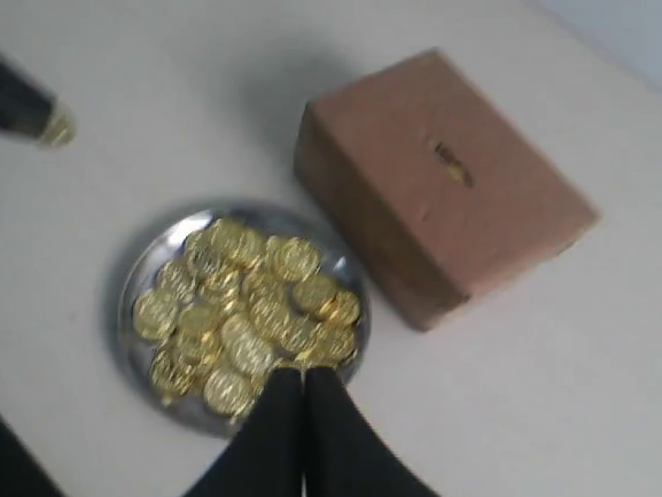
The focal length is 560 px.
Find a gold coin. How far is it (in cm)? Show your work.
Location: (227, 390)
Opposite edges: (214, 411), (239, 375)
Span in the image = √((239 − 214)² + (411 − 375)²) = 44 px
Physical span ≈ 3.3 cm
Distance from the camera = focal length × physical span / span in the image = 560 × 3.3 / 44 = 42.0 cm
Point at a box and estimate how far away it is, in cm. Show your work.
Location: (448, 206)
Opposite edges: (359, 79), (510, 279)
Span in the image = √((510 − 359)² + (279 − 79)²) = 251 px
Physical span ≈ 20.0 cm
Distance from the camera = focal length × physical span / span in the image = 560 × 20.0 / 251 = 44.6 cm
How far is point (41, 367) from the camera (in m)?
0.452
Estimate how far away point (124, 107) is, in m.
0.569
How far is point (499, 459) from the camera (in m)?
0.448
